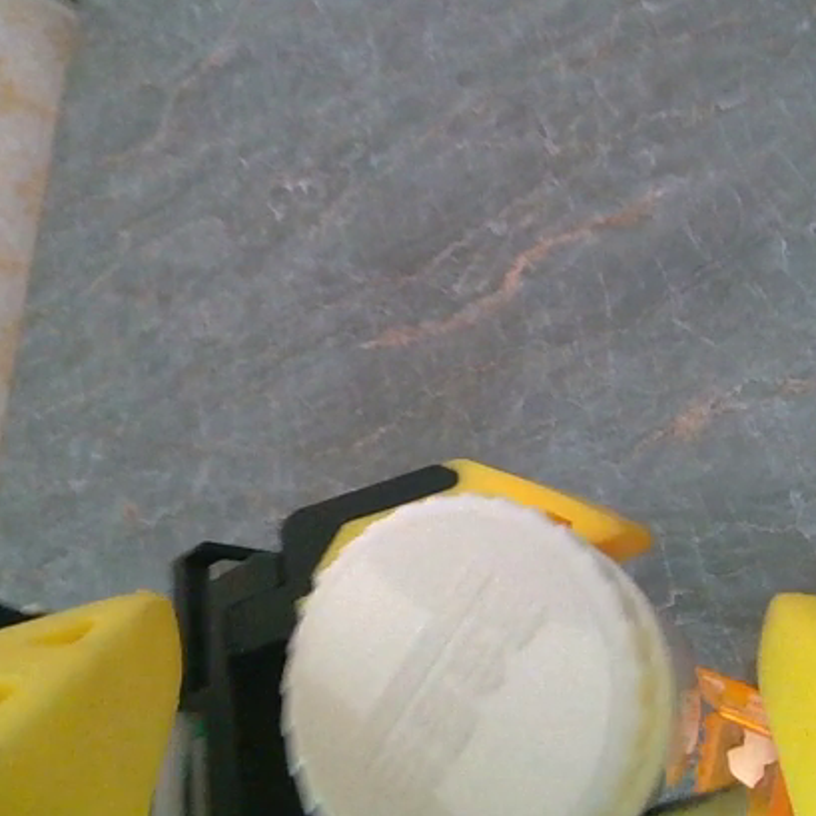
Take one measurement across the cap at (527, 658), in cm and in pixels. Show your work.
Real span ≈ 4.3 cm
Opposite edges: (288, 658), (671, 658)
Span in the image = 671 − 288 = 383 px
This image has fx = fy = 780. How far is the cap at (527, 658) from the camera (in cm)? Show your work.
Distance = focal length × real span / span in the image = 780 × 4.3 / 383 = 8.8 cm
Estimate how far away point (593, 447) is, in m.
0.353
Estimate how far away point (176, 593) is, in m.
0.173
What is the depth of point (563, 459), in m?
0.360
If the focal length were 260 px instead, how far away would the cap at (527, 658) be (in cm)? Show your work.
Distance = focal length × real span / span in the image = 260 × 4.3 / 383 = 2.9 cm
